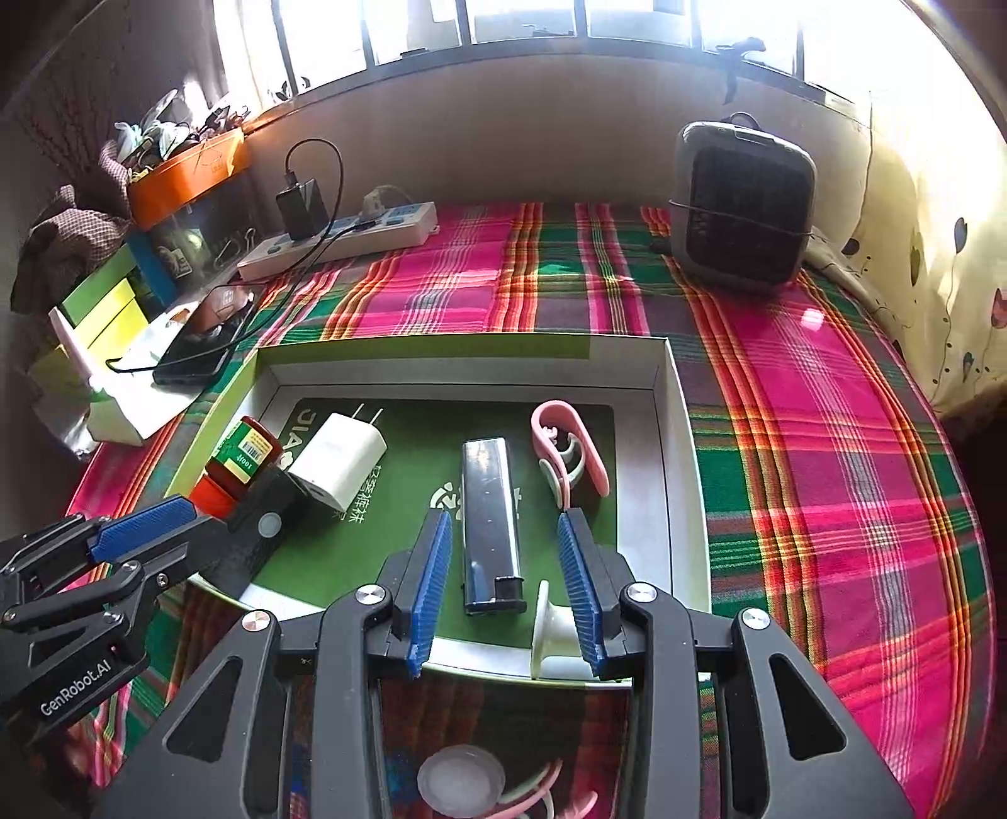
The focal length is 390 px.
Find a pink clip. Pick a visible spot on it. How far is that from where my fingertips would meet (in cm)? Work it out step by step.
Where the fingertips would meet: pixel (504, 529), depth ~ 12.9 cm
Pink clip: pixel (554, 416), depth ~ 16.9 cm
Forward = object depth - fingertip depth = 16.9 - 12.9 = 4.0 cm
Right of the fingertips ~ 2.2 cm
Down from the fingertips ~ -3.9 cm
Distance = sqrt(forward**2 + right**2 + down**2) = sqrt(4.0**2 + 2.2**2 + (-3.9)**2) = 6.0 cm
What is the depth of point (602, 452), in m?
0.173
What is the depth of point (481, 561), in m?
0.137
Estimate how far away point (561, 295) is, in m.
0.265
